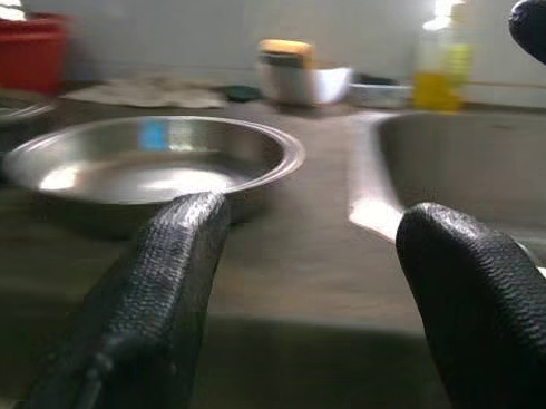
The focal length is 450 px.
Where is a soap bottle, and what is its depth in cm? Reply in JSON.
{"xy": [444, 51], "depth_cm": 63.1}
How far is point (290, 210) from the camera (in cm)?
31.6
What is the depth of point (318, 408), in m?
0.215
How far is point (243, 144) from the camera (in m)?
0.382
